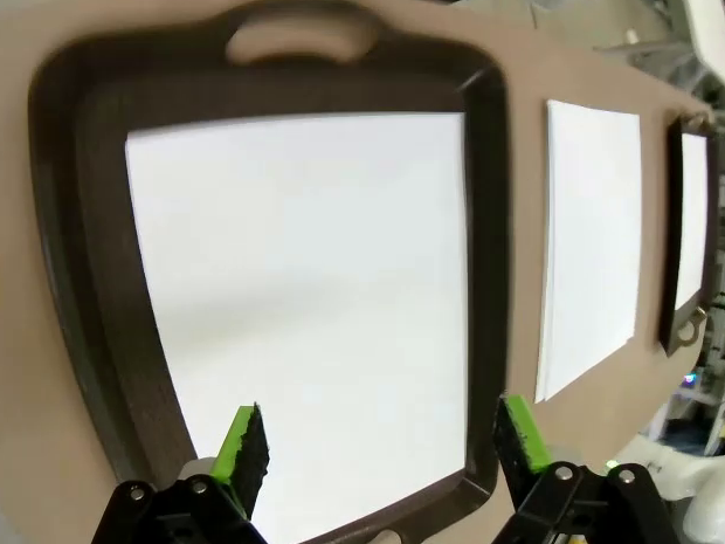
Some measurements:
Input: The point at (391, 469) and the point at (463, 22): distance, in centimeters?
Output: My estimate is 35.4 centimeters.
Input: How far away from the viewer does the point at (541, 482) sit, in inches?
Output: 3.5 inches or so.
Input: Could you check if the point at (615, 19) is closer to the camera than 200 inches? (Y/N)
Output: Y
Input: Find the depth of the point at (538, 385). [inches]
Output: I'd say 15.8 inches.
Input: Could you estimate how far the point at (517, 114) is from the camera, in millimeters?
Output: The camera is 317 millimeters from the point at (517, 114).
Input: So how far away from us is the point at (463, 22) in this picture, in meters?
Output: I'd estimate 0.274 meters.
